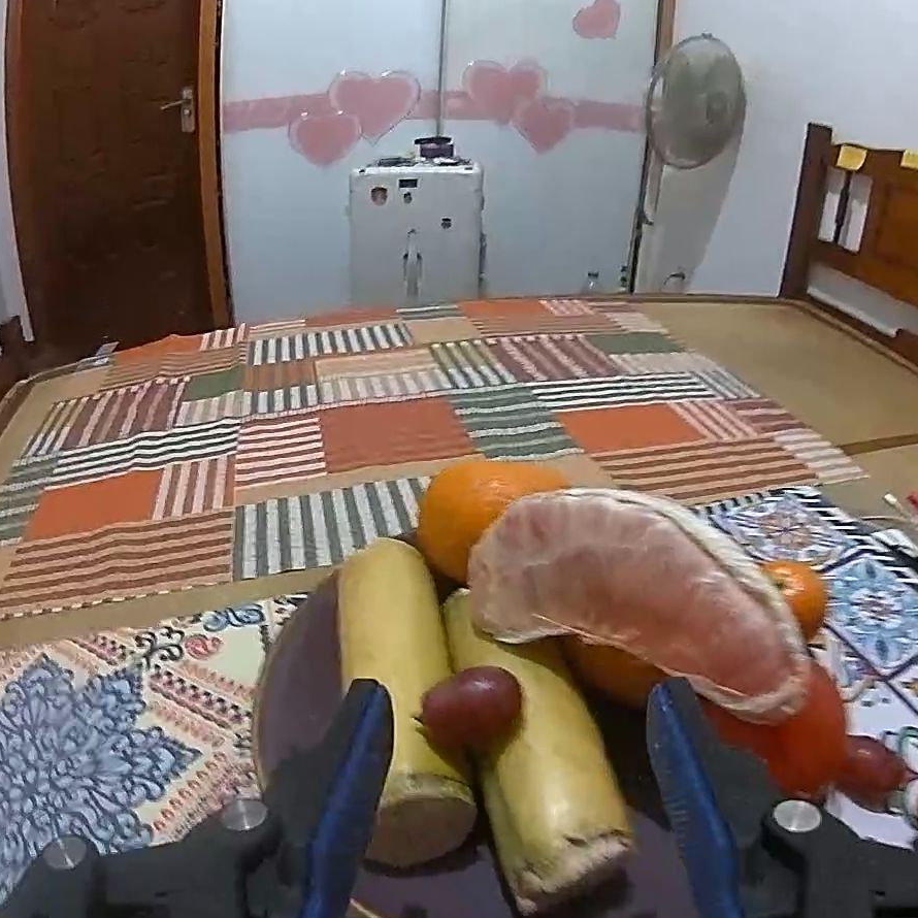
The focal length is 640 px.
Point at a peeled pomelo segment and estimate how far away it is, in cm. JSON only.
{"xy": [633, 572], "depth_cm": 16.5}
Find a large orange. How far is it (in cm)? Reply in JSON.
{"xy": [467, 494], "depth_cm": 22.2}
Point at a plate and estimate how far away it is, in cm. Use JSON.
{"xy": [450, 908], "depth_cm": 14.5}
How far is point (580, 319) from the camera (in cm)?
121.2
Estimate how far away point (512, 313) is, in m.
1.225
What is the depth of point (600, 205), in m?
2.030
